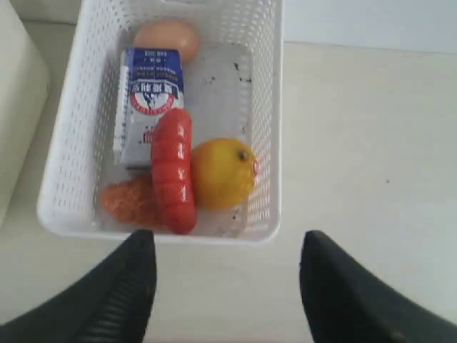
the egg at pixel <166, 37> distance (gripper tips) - 23 cm
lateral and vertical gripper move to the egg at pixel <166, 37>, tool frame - 5 cm left, then 6 cm up
